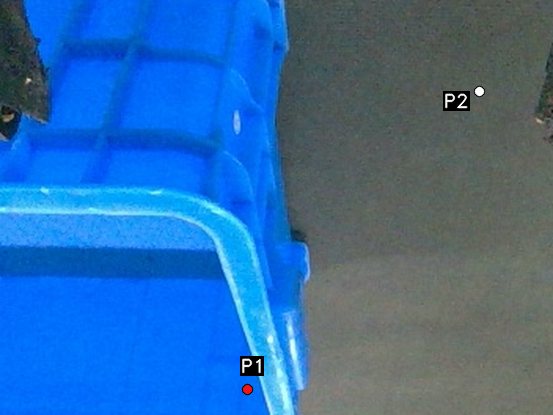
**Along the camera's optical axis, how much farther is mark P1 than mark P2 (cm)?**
11.6 cm.

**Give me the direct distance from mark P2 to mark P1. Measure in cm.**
28.8 cm.

